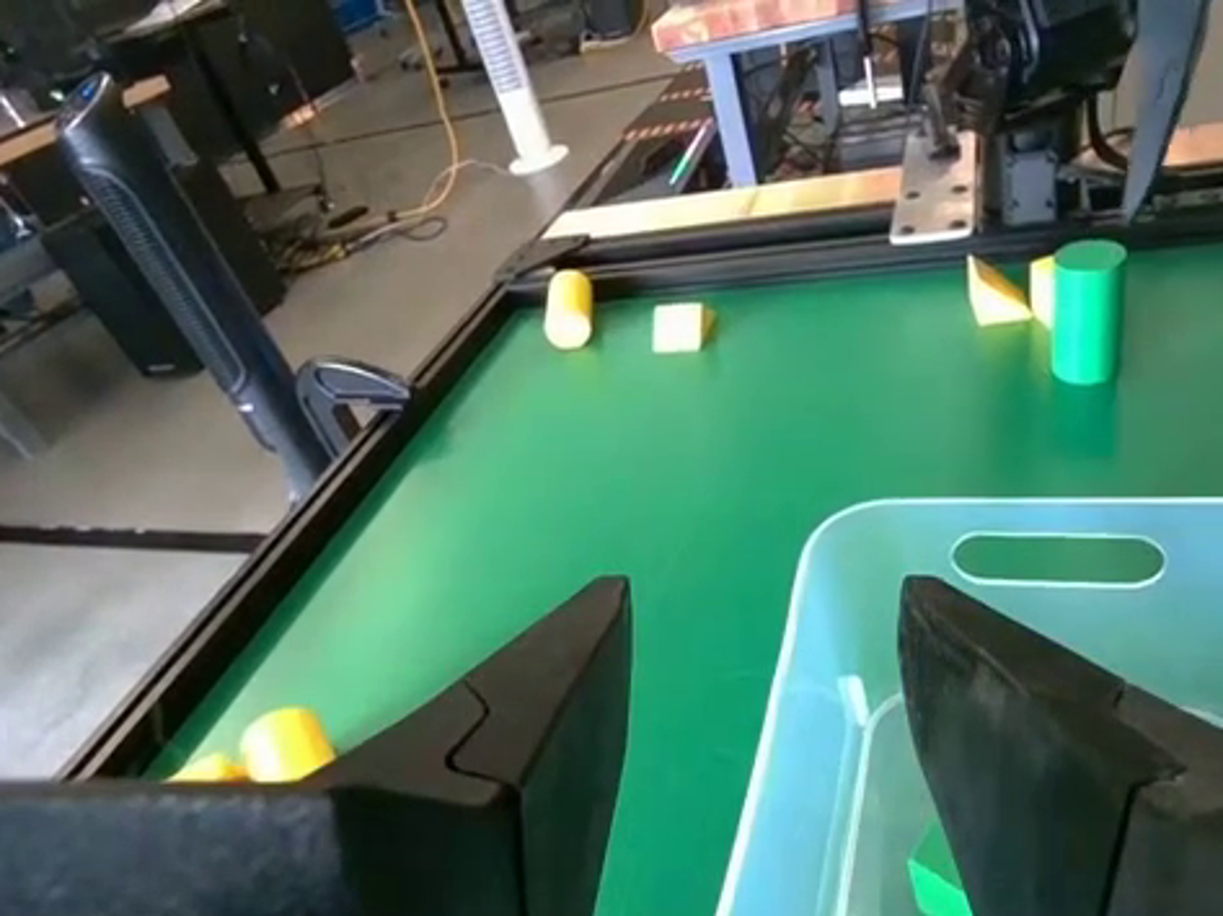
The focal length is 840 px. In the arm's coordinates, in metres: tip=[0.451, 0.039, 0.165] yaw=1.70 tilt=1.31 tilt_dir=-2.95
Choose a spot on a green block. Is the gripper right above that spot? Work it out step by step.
Green block: pixel (937, 888)
Spot straight below the gripper: below the picture
Error right in the picture ≈ 0.017 m
Error up in the picture ≈ 0.034 m
Picture right, in the arm's axes = (cos(yaw), sin(yaw)) = (cos(1.70), sin(1.70)) = (-0.129, 0.992)
Picture up, in the arm's axes = (-sin(yaw), cos(yaw)) = (-0.992, -0.129)
Move = error right · picture right + error up · picture up = 0.017 · (-0.129, 0.992) + 0.034 · (-0.992, -0.129) = (-0.036, 0.012) m
New position = tip + move = (0.451, 0.039) + (-0.036, 0.012) = (0.415, 0.051) m
Distance to move = √((-0.036)² + 0.012²) = 0.038 m
Lined up (within 0.02 m)? 0.038 ≥ 0.02, so no
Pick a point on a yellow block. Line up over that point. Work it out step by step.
Yellow block: pixel (288, 751)
Spot straight below the gripper: below the picture
Error right in the picture ≈ -0.197 m
Error up in the picture ≈ 0.108 m
Picture right, in the arm's axes = (cos(yaw), sin(yaw)) = (cos(1.70), sin(1.70)) = (-0.129, 0.992)
Picture up, in the arm's axes = (-sin(yaw), cos(yaw)) = (-0.992, -0.129)
Move = error right · picture right + error up · picture up = -0.197 · (-0.129, 0.992) + 0.108 · (-0.992, -0.129) = (-0.082, -0.209) m
New position = tip + move = (0.451, 0.039) + (-0.082, -0.209) = (0.369, -0.170) m
Distance to move = √((-0.082)² + (-0.209)²) = 0.225 m
Lined up already (within 0.02 m)? 0.225 ≥ 0.02, so no
